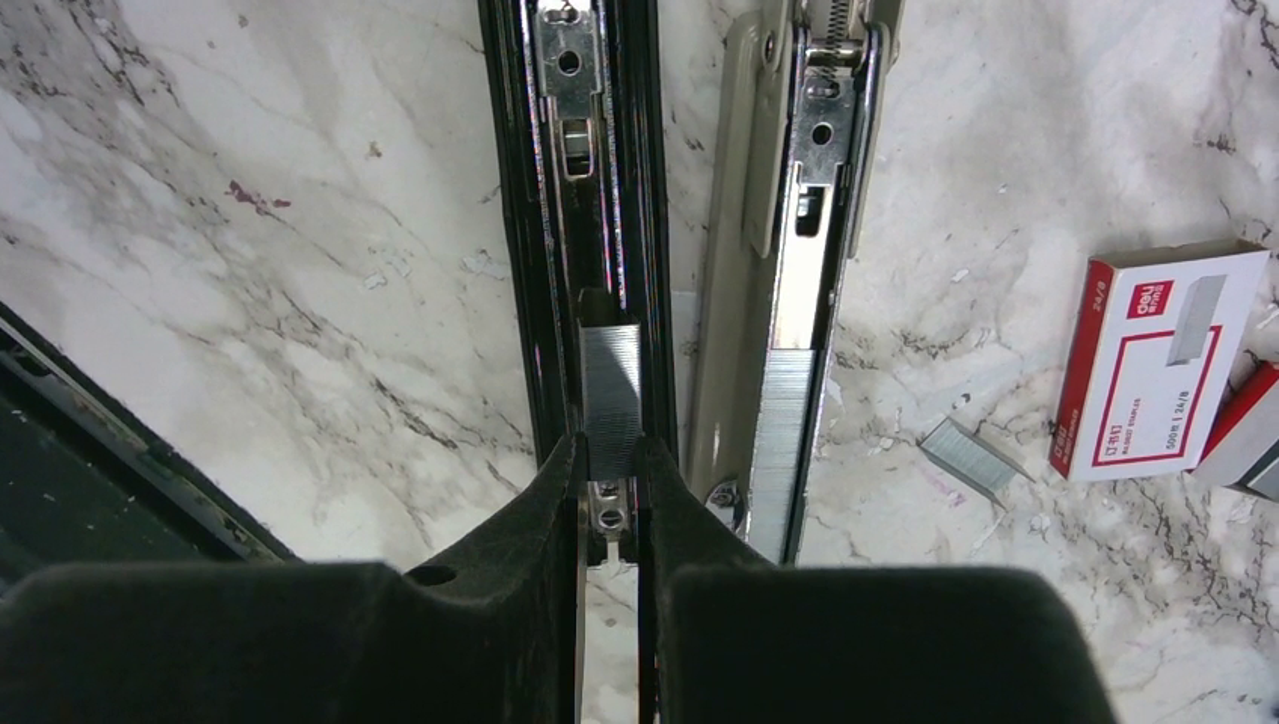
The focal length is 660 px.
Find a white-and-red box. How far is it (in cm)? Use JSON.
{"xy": [1165, 305], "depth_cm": 16.9}
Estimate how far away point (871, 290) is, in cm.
17.6
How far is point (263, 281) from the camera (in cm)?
16.9
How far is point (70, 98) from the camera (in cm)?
14.8
